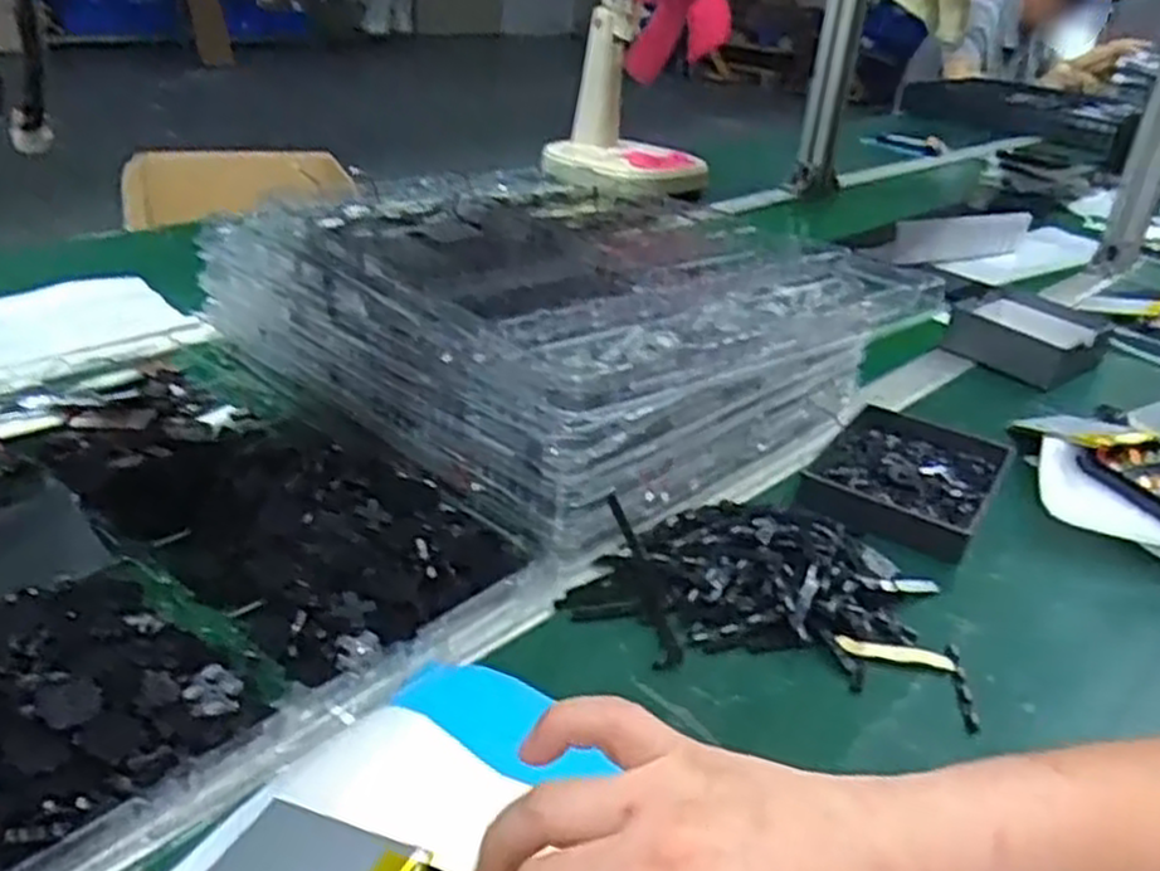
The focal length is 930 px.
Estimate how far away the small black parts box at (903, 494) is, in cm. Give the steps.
Edges: (821, 452), (985, 508)
Real span ≈ 12.1 cm
Span in the image = sqrt((985 - 821)^2 + (508 - 452)^2) = 173 px
Distance = focal length * real span / span in the image = 930 * 12.1 / 173 = 65.0 cm
